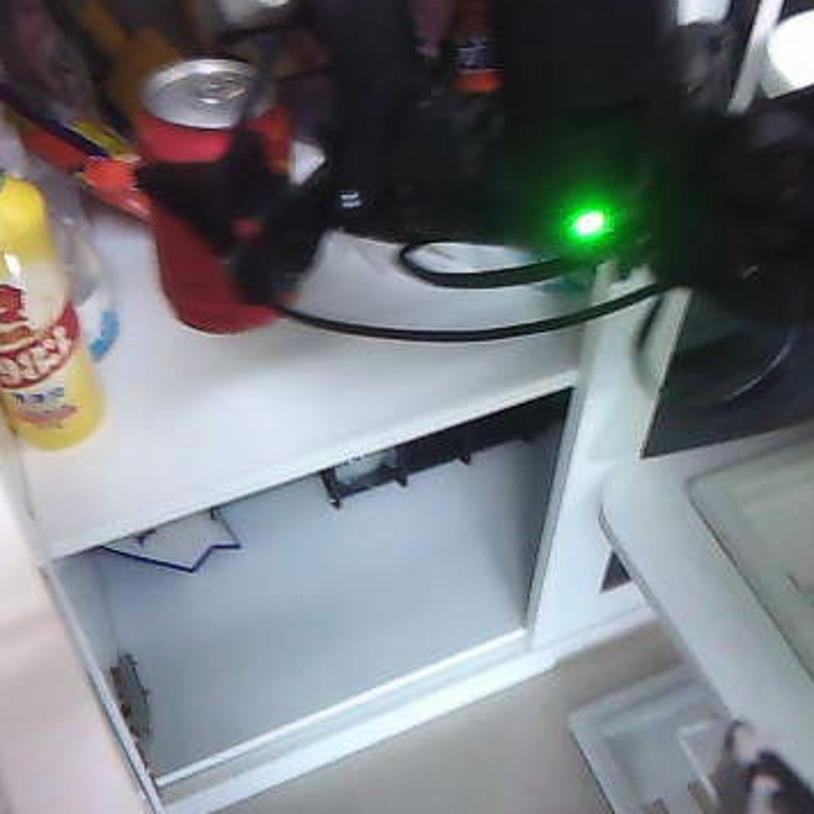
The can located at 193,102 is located 36.0 centimeters from the end effector's fingertips.
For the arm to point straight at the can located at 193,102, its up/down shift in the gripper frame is 4.7 centimeters down.
